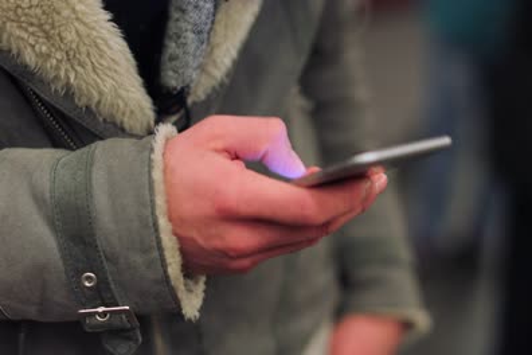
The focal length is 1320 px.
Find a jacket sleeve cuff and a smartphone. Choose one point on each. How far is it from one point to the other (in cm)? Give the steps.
Jacket sleeve cuff: pixel (168, 240), depth ≈ 96.8 cm
Smartphone: pixel (374, 160), depth ≈ 90.6 cm
Offset in the image plane ≈ 15.8 cm
Depth offset = 96.8 − 90.6 = 6.2 cm
Straight-line distance = √(offset in the image plane² + depth offset²) = √(15.8² + 6.2²) = 17.0 cm
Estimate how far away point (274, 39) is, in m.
1.16
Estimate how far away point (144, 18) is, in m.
1.04
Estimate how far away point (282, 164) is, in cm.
100.3
